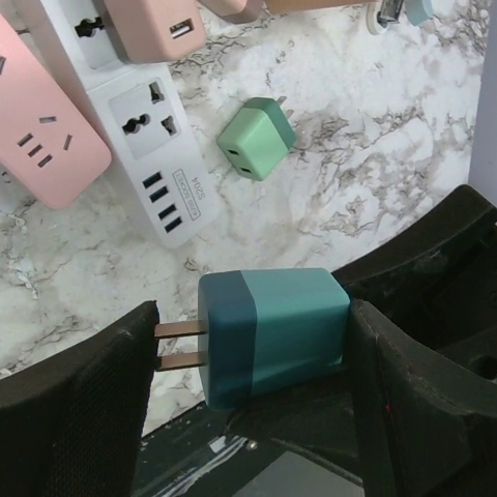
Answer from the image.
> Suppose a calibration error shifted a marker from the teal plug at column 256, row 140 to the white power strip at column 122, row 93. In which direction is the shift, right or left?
left
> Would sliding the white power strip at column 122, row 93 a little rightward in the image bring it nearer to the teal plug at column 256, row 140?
yes
